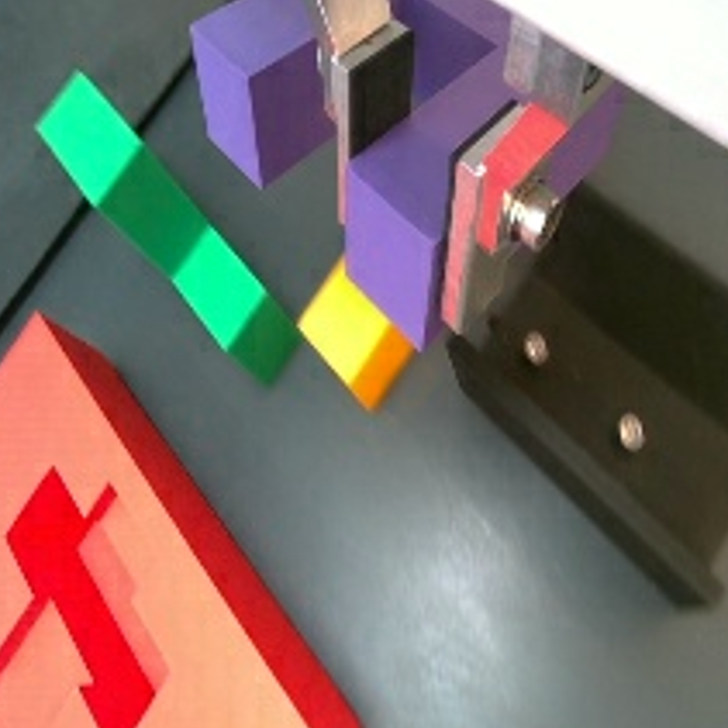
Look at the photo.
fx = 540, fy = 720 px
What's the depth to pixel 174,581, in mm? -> 233 mm
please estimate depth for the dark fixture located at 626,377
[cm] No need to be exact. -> 24 cm
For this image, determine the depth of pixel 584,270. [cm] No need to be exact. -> 25 cm
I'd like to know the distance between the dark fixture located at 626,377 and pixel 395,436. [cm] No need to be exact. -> 11 cm
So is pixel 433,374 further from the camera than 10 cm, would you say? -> Yes
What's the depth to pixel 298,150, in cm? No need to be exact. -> 19 cm
